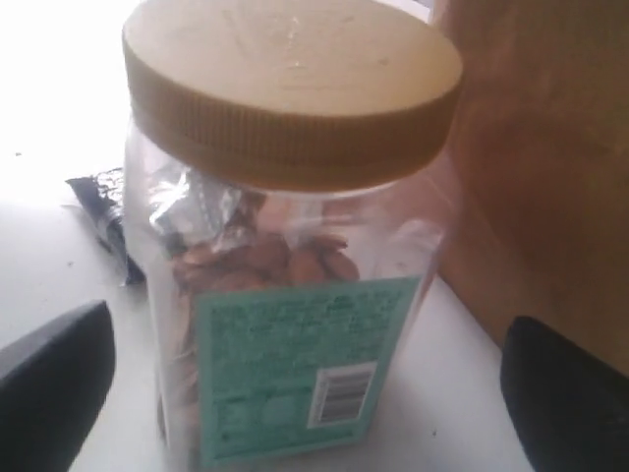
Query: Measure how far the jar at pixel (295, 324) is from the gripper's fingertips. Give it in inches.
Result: My estimate: 0.5 in.
